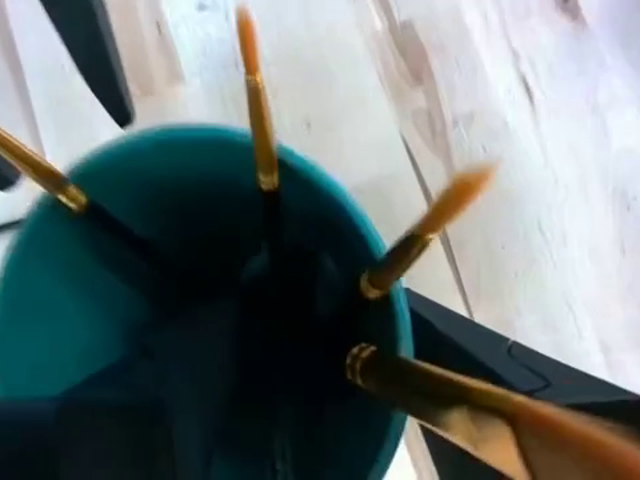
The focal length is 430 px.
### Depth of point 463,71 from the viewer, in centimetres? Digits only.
19.7

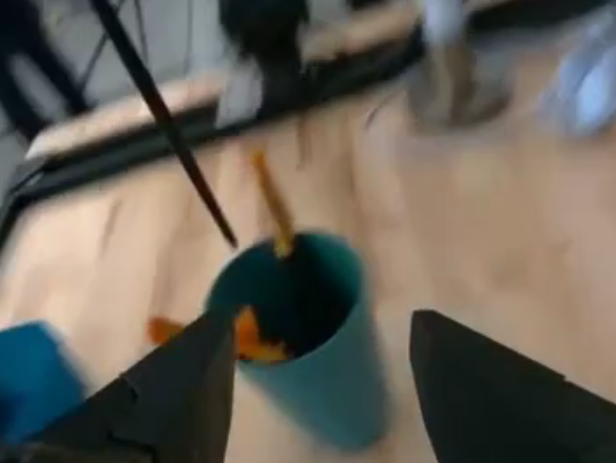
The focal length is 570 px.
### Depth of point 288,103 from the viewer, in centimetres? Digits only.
61.7

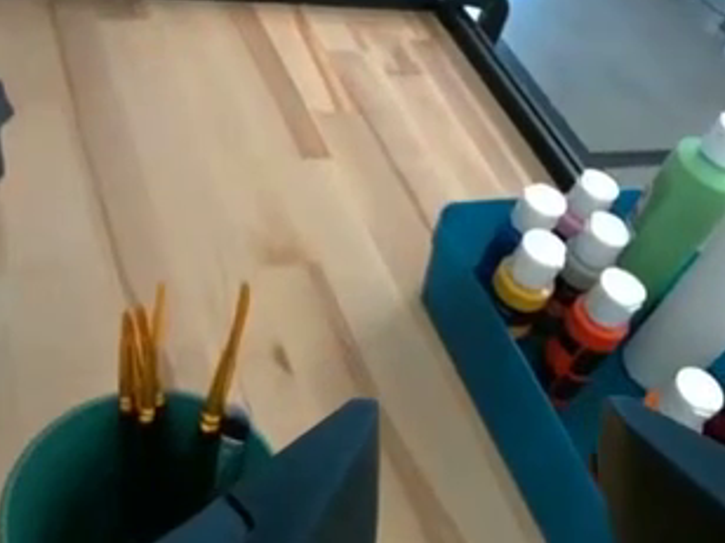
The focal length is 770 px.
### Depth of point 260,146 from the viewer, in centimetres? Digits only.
56.2

